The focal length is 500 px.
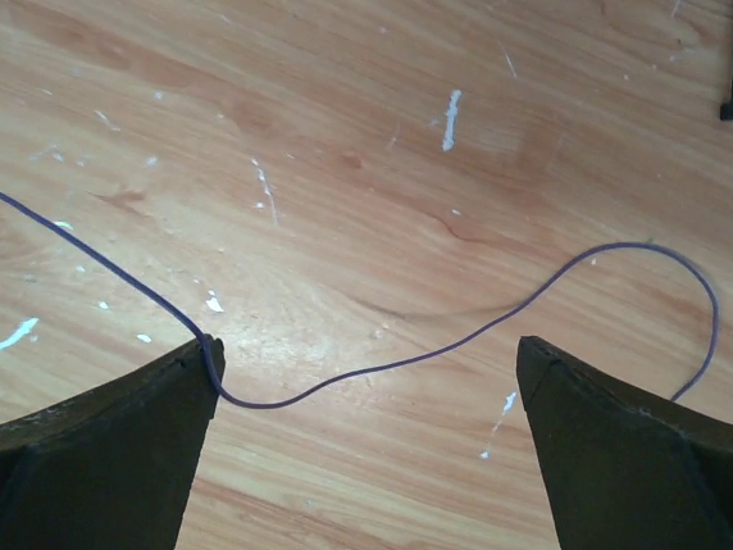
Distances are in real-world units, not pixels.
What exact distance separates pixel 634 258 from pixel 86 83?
267mm

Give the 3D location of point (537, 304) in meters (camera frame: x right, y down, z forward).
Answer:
(0.083, 0.014, 0.241)

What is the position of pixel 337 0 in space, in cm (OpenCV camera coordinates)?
(-1.2, -11.7, 21.3)

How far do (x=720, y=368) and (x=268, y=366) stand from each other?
0.227m

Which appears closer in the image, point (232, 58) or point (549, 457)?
point (549, 457)

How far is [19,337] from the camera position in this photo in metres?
0.265

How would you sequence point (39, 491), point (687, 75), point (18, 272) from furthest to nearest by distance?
1. point (18, 272)
2. point (687, 75)
3. point (39, 491)

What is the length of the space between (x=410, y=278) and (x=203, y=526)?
19.1 centimetres

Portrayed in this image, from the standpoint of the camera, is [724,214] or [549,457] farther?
[724,214]

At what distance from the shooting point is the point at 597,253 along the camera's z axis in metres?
0.233

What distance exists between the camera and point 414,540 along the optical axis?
28.0cm

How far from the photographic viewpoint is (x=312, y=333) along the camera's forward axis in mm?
253

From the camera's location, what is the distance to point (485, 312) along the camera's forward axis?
243 mm

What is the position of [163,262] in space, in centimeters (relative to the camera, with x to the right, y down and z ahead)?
(-10.1, -0.6, 24.8)

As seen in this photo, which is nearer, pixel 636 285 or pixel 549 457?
pixel 549 457

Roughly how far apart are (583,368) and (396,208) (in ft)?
0.443

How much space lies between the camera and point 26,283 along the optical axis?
0.256 m

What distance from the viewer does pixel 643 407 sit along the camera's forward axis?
90mm

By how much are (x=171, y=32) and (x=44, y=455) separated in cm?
20.5

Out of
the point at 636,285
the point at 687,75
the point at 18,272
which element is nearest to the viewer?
the point at 687,75

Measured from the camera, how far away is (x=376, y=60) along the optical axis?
218mm

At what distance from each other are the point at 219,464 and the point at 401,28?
0.789ft

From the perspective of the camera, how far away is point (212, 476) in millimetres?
278
